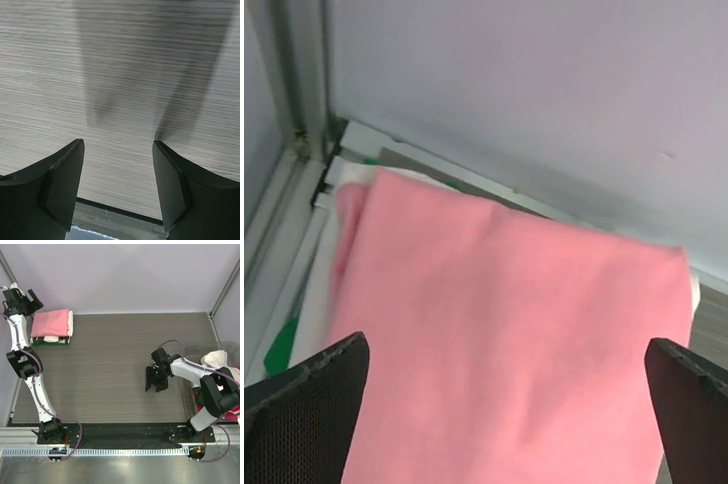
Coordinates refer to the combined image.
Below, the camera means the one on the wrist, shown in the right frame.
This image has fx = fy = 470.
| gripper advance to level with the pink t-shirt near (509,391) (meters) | 0.036 |
